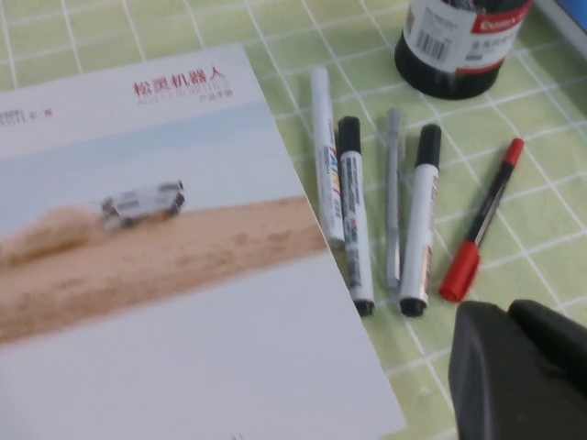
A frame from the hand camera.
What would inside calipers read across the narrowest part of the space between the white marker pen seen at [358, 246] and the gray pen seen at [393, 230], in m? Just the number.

0.01

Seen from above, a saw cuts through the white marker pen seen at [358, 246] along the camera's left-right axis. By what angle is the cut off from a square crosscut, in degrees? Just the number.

4

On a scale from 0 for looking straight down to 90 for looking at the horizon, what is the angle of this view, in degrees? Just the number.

31

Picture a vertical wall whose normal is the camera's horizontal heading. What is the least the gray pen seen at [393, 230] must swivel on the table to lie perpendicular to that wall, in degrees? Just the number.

1

